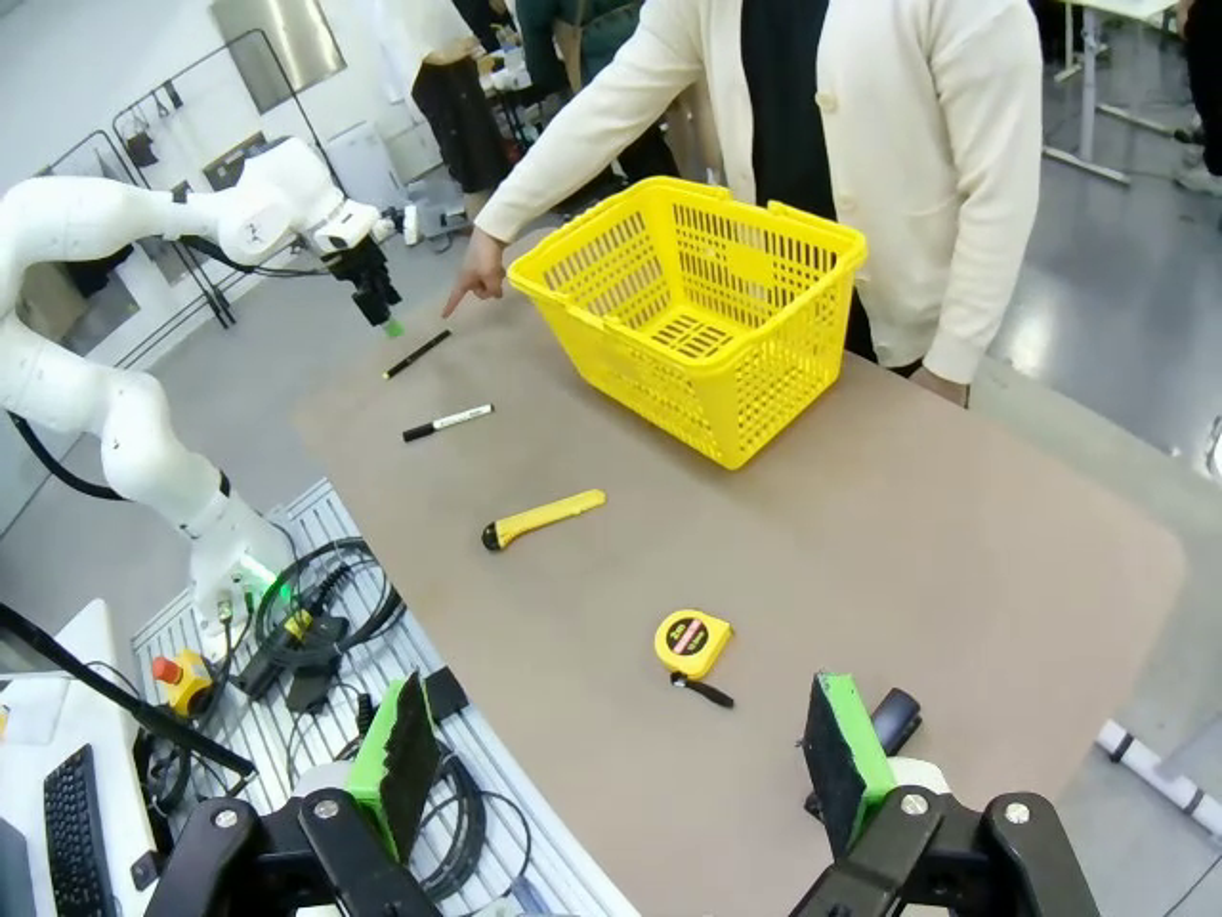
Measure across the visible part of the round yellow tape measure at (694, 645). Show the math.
Physical size ~ 7.2 cm
Edges: (694, 610), (694, 688)
Size in pixels = 688 - 610 = 78 px
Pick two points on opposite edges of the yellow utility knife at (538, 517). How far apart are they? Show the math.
Physical size ~ 14.1 cm
Edges: (483, 542), (598, 491)
Size in pixels = sqrt((598 - 483)**2 + (542 - 491)**2) = 126 px
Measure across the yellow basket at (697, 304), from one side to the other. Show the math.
Physical size ~ 27.9 cm
Edges: (623, 404), (746, 204)
Size in pixels = sqrt((746 - 623)**2 + (404 - 204)**2) = 235 px
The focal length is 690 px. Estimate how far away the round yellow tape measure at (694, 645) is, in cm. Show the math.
Depth = focal length * physical size / size in pixels = 690 * 7.2 / 78 = 63.7 cm
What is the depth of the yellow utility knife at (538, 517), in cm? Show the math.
Depth = focal length * physical size / size in pixels = 690 * 14.1 / 126 = 77.2 cm
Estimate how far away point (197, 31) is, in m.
2.934
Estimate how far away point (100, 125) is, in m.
2.827
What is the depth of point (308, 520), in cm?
112.0
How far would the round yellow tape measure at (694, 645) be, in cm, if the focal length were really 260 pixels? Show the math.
Depth = focal length * physical size / size in pixels = 260 * 7.2 / 78 = 24.0 cm
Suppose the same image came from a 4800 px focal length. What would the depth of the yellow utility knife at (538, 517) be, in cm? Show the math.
Depth = focal length * physical size / size in pixels = 4800 * 14.1 / 126 = 537.1 cm
